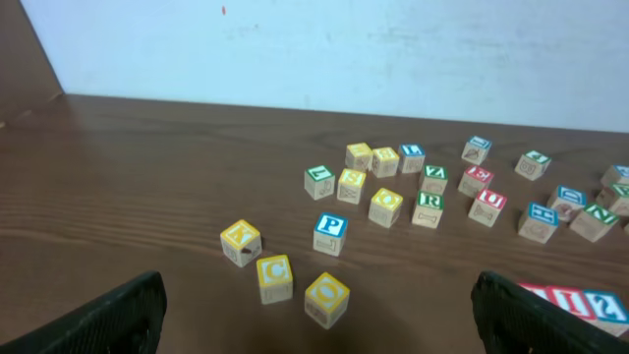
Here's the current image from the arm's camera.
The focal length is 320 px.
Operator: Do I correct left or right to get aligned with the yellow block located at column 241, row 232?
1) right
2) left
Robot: 2
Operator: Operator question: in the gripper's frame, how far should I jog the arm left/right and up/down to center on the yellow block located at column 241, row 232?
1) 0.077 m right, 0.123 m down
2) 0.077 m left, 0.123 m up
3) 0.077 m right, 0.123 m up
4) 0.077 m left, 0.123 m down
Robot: 4
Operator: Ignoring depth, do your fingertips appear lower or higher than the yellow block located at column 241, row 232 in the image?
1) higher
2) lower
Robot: 2
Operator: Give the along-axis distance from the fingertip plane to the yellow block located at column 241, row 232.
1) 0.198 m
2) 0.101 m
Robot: 1
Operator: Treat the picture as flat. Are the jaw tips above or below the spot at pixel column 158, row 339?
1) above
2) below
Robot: 1
